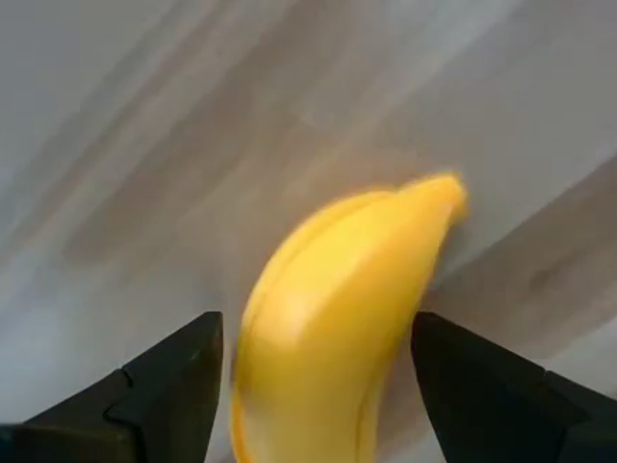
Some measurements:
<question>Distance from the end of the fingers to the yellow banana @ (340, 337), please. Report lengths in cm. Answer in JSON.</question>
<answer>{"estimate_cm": 1.2}</answer>
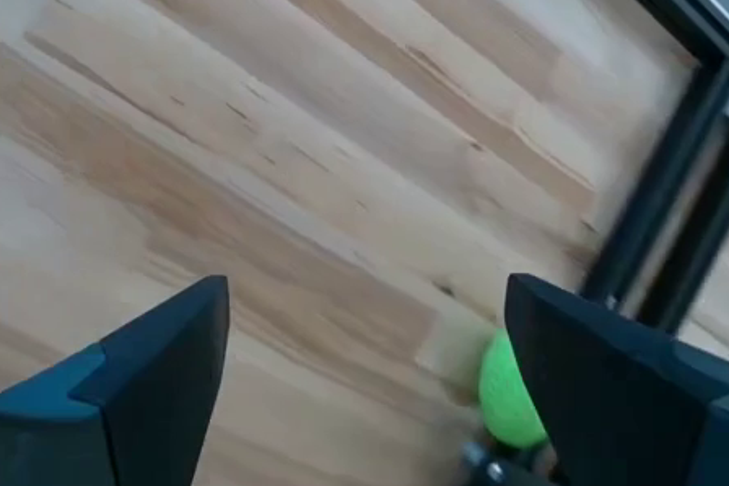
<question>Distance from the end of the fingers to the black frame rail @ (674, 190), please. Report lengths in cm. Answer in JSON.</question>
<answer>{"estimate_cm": 34.5}</answer>
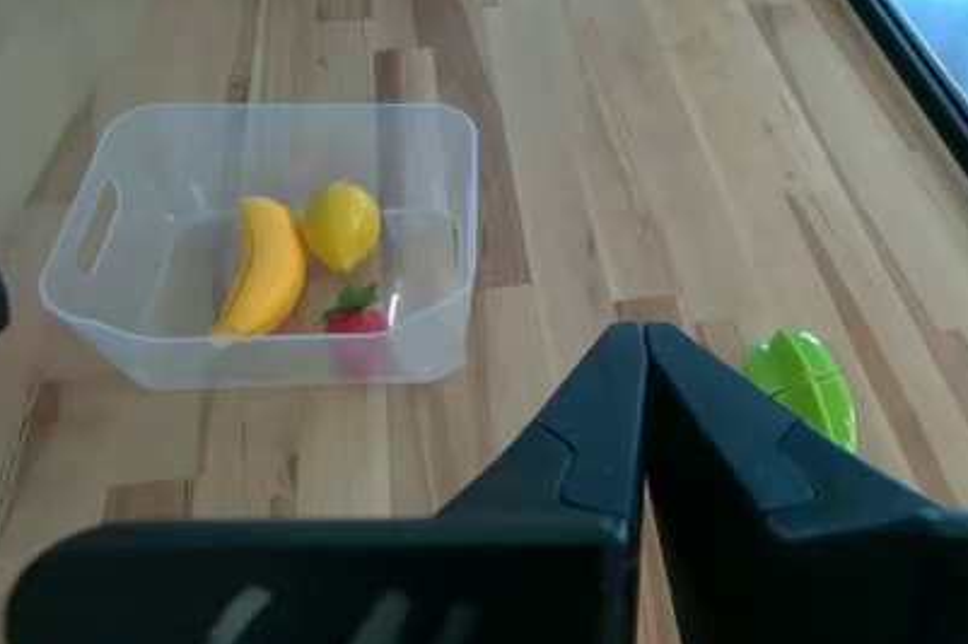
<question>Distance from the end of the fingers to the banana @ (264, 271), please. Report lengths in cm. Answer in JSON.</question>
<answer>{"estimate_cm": 36.1}</answer>
